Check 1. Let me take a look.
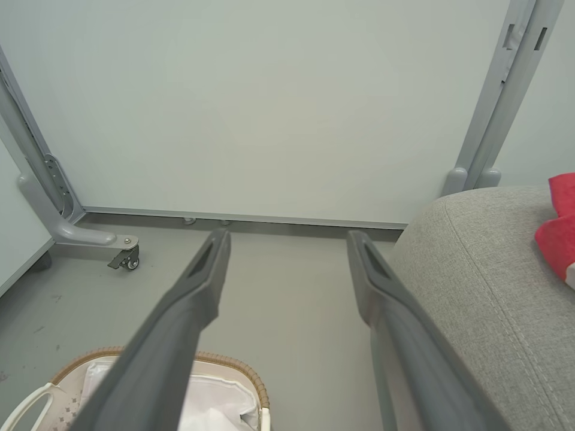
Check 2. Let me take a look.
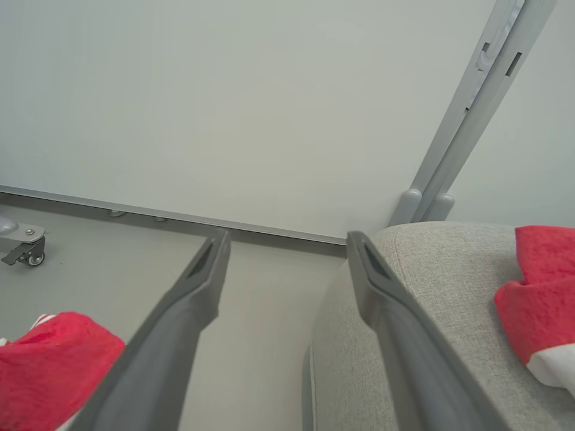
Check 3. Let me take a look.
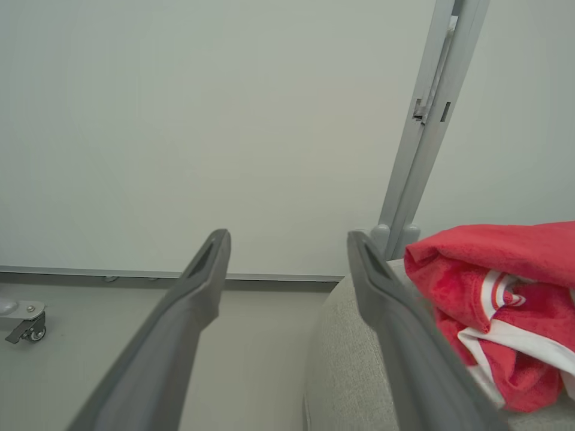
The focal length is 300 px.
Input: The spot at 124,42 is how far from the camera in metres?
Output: 0.450
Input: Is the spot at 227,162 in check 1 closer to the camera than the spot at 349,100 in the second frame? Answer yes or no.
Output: no
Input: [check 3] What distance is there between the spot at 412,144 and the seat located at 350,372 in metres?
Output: 0.444
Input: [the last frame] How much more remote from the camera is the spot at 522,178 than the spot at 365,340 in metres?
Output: 0.309
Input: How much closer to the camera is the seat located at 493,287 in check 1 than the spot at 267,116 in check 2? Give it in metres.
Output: 0.256
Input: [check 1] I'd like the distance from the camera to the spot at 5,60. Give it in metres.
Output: 0.566
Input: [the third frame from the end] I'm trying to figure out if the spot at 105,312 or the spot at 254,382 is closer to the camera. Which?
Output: spot at 254,382
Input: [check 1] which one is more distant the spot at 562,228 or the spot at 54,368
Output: spot at 54,368
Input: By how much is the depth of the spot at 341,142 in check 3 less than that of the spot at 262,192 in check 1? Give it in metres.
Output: 0.156
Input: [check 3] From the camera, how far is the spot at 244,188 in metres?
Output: 0.598
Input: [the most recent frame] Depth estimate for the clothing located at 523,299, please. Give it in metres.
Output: 0.230
